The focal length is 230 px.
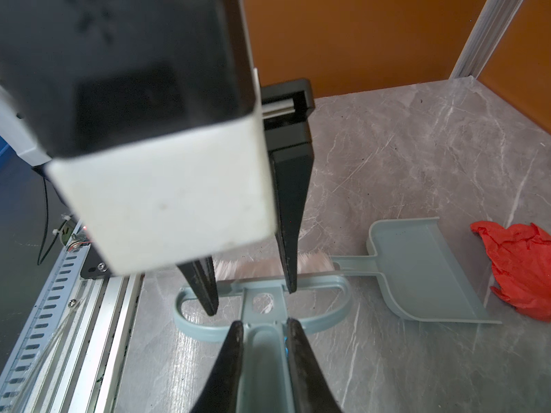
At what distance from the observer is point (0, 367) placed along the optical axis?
267mm

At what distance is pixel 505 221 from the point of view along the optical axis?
34.5cm

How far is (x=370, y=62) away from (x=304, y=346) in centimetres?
63.5

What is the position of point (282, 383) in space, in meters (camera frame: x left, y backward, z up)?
(-0.002, -0.065, -0.045)

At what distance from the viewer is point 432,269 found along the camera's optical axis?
0.309 metres

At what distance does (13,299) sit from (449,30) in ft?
3.054

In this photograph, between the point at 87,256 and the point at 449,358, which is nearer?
the point at 449,358

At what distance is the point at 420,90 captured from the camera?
545mm

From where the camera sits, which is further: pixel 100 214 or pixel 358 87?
pixel 358 87

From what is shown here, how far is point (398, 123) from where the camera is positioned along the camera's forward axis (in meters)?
0.482

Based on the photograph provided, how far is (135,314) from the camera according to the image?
29.6 centimetres

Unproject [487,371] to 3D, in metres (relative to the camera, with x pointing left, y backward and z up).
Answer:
(-0.213, -0.249, -0.155)

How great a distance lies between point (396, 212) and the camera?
36.2 centimetres

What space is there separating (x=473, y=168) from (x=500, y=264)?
0.599 ft

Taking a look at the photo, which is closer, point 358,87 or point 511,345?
point 511,345

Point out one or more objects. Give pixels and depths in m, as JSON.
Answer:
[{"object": "dustpan", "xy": [422, 261], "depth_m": 0.317}]

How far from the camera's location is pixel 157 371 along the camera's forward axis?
10.20 inches

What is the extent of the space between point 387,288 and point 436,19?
0.568m
